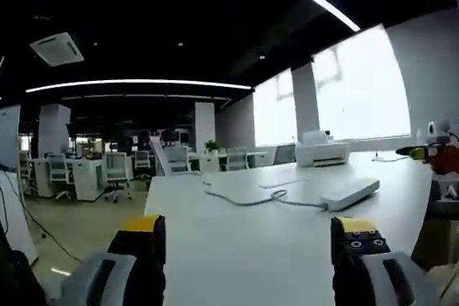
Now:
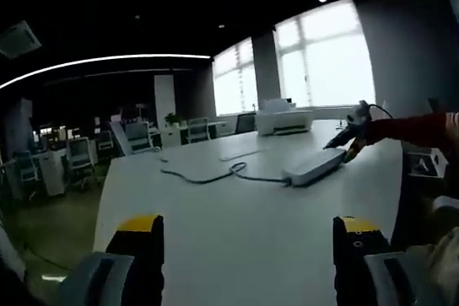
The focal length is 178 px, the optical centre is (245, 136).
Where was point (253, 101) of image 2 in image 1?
[293, 133]
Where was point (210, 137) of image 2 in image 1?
[249, 167]
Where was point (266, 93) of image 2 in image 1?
[305, 126]
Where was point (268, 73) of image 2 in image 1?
[307, 105]
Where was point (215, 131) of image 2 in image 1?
[254, 161]
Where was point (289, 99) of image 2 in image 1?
[328, 132]
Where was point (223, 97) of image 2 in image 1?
[262, 128]
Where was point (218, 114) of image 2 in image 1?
[258, 144]
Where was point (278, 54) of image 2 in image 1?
[317, 86]
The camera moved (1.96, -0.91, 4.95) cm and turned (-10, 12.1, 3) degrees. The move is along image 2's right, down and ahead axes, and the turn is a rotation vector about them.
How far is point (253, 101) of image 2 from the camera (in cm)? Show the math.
Same point in image 1: (293, 133)
Lens distortion: small
Without the rotation = (293, 133) rotated by (10, -12.1, -3) degrees = (254, 101)
Shift in x = 254 - 253 = 1 px, too small to triangulate
Depth by eye ≈ 395.4 cm
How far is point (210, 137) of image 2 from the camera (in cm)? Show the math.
Same point in image 1: (249, 167)
Lens distortion: small
Without the rotation = (249, 167) rotated by (10, -12.1, -3) degrees = (212, 137)
Shift in x = 212 - 210 = 2 px, too small to triangulate
Depth by eye ≈ 377.4 cm
